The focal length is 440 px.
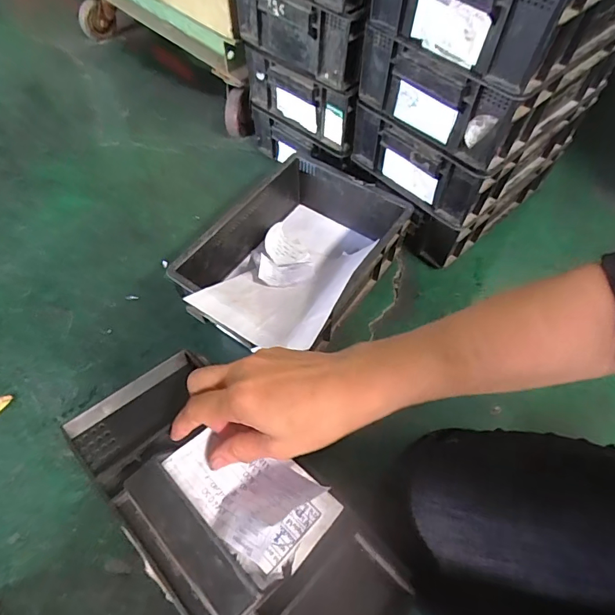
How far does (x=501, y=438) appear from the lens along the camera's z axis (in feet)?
1.165

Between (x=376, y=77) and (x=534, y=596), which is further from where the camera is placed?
(x=376, y=77)

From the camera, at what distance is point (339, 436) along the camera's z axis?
10.31 inches

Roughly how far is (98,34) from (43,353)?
41.05 inches

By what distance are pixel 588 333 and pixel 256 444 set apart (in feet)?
0.736

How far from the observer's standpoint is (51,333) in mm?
738

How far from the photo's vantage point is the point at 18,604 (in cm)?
53.1

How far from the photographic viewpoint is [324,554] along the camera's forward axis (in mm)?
279

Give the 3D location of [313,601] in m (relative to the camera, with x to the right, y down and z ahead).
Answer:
(0.003, 0.175, 0.266)

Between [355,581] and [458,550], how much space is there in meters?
0.066

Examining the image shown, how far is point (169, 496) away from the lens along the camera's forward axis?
273 millimetres

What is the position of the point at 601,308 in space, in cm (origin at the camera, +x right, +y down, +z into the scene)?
(18.7, 0.1, 28.7)

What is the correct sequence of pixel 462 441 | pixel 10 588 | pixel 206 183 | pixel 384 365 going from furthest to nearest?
pixel 206 183 > pixel 10 588 > pixel 462 441 > pixel 384 365

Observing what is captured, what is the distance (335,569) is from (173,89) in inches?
44.56

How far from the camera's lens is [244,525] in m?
0.261

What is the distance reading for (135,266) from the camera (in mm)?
814

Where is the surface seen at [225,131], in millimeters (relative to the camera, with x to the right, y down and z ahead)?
(-190, -407, 999)

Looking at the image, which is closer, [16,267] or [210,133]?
[16,267]

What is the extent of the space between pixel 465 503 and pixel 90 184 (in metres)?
0.930

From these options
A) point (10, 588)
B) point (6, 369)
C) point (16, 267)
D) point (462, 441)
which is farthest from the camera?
point (16, 267)

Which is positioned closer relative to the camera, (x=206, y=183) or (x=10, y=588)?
(x=10, y=588)

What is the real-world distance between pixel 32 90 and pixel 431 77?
3.650ft

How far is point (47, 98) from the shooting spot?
1115 mm
